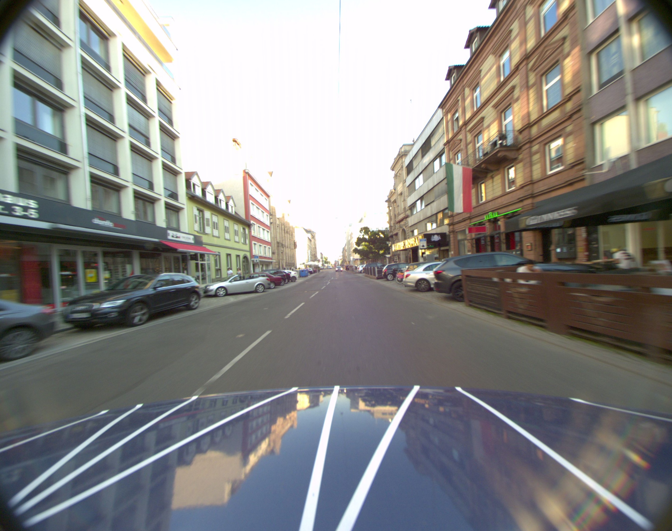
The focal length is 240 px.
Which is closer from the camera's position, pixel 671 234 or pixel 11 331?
pixel 11 331

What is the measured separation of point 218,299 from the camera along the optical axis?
14405mm

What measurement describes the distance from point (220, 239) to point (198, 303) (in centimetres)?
1596

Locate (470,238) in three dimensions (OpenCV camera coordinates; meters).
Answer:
(10.88, -2.45, 19.27)

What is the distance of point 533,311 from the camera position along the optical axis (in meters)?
4.87

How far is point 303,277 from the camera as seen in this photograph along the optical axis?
38021mm

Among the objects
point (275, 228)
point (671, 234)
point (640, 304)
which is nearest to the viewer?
point (640, 304)

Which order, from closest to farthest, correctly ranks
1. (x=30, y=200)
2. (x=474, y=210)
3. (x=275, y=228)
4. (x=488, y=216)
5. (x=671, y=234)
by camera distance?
(x=30, y=200), (x=671, y=234), (x=488, y=216), (x=474, y=210), (x=275, y=228)

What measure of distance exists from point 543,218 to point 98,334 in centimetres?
1185

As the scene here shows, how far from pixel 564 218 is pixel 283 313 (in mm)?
7946

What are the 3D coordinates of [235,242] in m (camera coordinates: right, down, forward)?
(-12.35, -3.09, 28.69)

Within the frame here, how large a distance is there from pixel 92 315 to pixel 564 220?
37.0 ft

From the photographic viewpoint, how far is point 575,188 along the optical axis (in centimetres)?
1079

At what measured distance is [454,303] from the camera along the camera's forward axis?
8.78 meters

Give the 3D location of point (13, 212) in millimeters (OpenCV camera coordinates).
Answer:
(-10897, -1880, 7946)

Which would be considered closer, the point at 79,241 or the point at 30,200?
the point at 30,200

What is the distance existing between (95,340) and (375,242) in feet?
190

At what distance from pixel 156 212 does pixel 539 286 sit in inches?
813

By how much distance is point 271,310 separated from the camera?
961 cm

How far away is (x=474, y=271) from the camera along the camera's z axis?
26.4 ft

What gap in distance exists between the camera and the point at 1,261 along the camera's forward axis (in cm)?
910

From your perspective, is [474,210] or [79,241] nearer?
[79,241]

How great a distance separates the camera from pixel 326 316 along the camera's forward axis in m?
7.95
